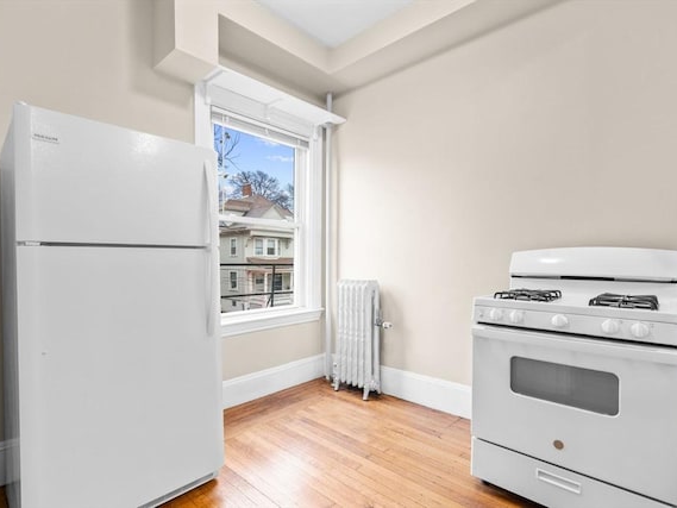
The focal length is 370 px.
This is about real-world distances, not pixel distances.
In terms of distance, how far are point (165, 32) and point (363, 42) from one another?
4.29 feet

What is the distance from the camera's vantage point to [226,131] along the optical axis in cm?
280

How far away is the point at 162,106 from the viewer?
2323 mm

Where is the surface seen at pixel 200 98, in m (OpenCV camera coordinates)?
(-0.91, -1.03, 2.49)

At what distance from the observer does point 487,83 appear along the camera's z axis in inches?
93.7

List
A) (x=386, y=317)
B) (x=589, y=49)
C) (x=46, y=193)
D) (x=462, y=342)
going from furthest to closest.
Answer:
1. (x=386, y=317)
2. (x=462, y=342)
3. (x=589, y=49)
4. (x=46, y=193)

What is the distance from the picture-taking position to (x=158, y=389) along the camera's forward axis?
62.4 inches

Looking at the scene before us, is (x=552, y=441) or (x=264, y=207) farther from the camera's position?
(x=264, y=207)

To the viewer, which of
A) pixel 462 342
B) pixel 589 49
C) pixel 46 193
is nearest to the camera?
pixel 46 193

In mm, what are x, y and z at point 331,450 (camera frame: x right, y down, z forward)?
(-37, 1071, 2039)

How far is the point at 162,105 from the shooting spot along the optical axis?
2323 millimetres

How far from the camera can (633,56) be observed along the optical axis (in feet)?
6.13

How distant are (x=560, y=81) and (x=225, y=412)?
9.58 feet

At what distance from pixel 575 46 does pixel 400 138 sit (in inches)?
46.5

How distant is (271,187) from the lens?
10.2ft

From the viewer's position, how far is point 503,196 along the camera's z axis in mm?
2310

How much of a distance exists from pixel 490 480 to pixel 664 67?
2.14m

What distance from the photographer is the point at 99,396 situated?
56.1 inches

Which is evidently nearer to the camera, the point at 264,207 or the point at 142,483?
the point at 142,483

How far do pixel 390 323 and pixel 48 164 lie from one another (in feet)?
7.44

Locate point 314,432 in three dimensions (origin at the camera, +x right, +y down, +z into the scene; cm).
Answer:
(-14, 107, 224)

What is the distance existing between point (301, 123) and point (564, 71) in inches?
75.0
